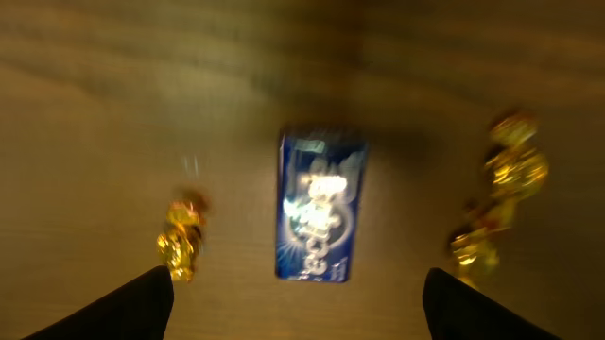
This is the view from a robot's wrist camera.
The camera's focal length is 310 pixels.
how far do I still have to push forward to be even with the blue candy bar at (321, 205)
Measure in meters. The blue candy bar at (321, 205): 0.042m.
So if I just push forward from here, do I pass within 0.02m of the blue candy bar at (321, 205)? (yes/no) Yes
